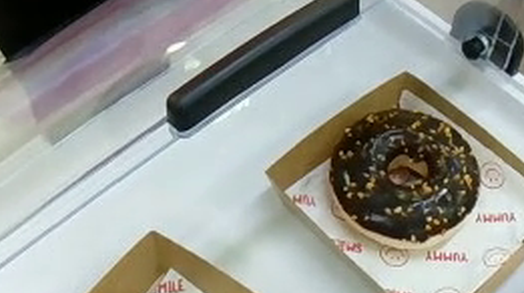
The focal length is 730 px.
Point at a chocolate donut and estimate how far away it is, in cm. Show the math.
Pixel: (402, 169)
Endpoints: (352, 125), (454, 227)
Apparent span = √((454 - 352)² + (227 - 125)²) = 144 px
Real span ≈ 9.1 cm
Depth = focal length · real span / apparent span = 730 · 9.1 / 144 = 46.1 cm
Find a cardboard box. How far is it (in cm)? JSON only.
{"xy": [155, 253], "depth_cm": 41.2}
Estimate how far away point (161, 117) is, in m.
0.259
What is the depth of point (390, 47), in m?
0.521
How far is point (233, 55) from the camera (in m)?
0.259
